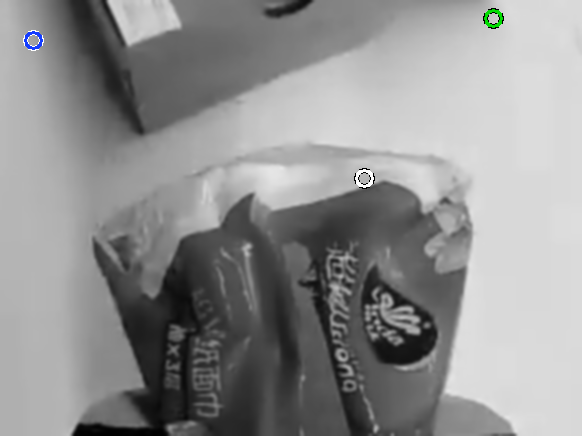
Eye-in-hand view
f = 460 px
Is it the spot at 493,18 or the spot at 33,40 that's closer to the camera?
spot at 33,40

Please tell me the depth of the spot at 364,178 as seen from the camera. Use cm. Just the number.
8.7

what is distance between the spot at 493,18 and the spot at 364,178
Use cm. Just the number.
31.1

